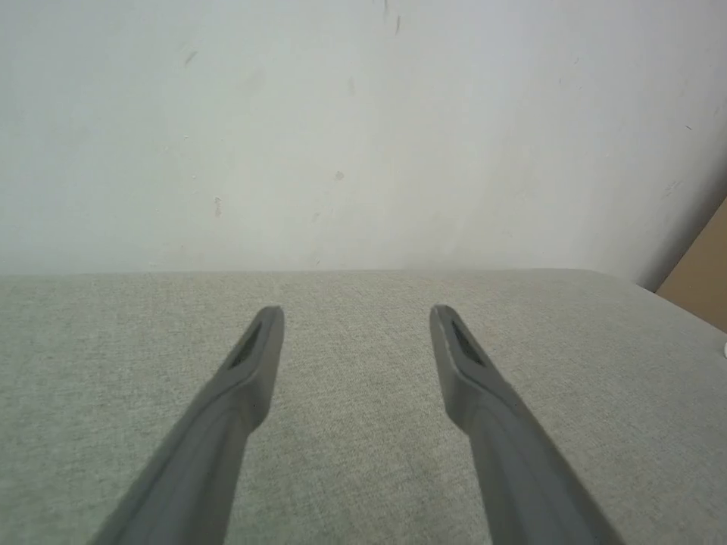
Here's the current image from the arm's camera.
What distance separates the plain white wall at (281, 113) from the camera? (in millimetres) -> 357 mm
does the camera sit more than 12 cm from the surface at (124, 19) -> yep
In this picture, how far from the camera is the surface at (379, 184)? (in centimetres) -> 45.0 cm
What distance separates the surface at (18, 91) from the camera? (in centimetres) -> 26.6 cm
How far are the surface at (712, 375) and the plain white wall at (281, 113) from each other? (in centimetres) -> 42.8 cm
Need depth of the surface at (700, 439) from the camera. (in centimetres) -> 20.6 cm
